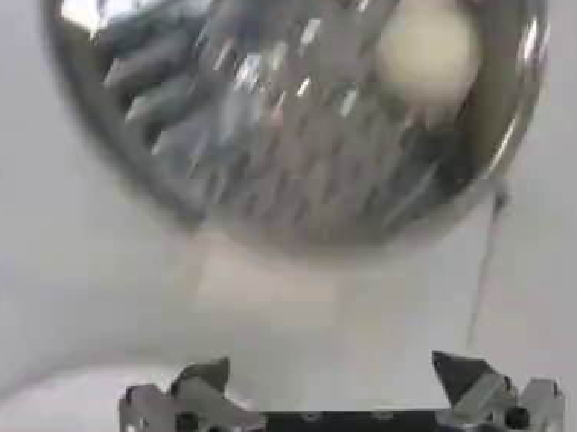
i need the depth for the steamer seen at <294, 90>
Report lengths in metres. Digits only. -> 0.328
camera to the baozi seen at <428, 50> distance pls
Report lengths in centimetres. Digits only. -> 32.8
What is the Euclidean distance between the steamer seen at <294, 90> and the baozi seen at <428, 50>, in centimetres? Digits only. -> 9.2
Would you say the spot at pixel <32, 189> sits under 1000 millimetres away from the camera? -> Yes.
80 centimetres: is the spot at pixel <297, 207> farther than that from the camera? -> No.
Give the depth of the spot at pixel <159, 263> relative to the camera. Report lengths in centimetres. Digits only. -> 43.5
